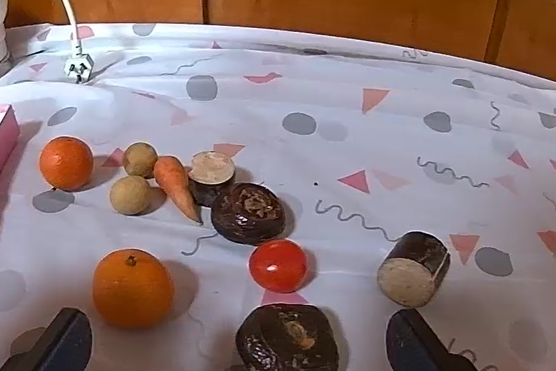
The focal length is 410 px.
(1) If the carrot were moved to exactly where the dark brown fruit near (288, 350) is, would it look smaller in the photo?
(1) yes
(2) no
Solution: (2)
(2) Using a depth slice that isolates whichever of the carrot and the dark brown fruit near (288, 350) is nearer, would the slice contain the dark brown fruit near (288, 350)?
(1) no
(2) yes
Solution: (2)
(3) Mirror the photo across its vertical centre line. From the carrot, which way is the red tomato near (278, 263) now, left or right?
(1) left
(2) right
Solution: (1)
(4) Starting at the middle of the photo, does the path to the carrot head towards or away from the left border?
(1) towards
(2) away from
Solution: (1)
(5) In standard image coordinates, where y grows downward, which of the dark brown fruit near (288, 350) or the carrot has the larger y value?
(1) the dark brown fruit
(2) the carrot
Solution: (1)
